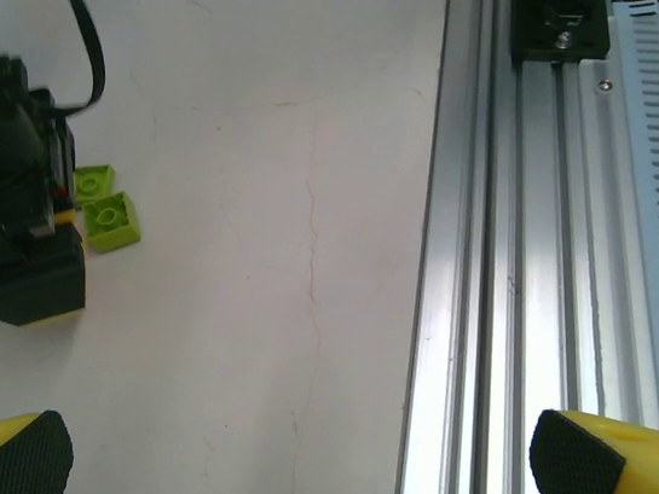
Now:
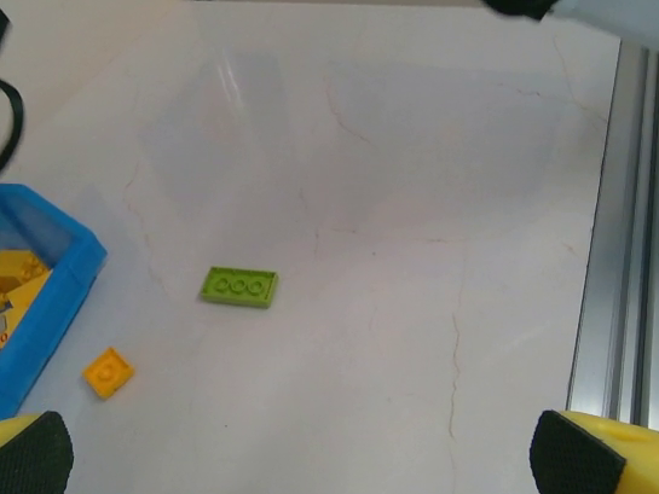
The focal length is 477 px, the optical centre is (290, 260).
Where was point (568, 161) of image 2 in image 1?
[414, 1]
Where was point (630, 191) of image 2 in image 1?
[474, 25]
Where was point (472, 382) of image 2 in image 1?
[330, 243]
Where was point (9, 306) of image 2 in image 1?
out of view
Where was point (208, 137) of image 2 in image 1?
[13, 22]
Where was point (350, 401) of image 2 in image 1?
[207, 287]
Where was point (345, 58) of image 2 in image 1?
out of view
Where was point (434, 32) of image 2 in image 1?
out of view
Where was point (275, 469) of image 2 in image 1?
[134, 373]
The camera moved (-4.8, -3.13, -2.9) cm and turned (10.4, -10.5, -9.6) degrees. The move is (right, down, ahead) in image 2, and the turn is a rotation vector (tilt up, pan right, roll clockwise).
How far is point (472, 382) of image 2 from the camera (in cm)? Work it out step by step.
Same point in image 1: (330, 243)
Lens distortion: small
Corrected for the turn = (330, 243) rotated by (-10.4, 10.5, 9.6) degrees = (416, 346)
Shift in x = 416 − 472 = -56 px
Pixels from centre = 416 − 290 = 126 px
Depth = (focal length × move right − pixels from centre × move ahead) ÷ shift = (477 × (-4.8) − 126 × (-2.9)) ÷ (-56) = (-2289.6 − (-365.4)) ÷ (-56) = -1924.2 ÷ (-56) = 34.4 cm
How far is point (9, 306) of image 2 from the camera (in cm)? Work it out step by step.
Same point in image 1: out of view, so can't triangulate
Depth by eye ≈ 46.1 cm
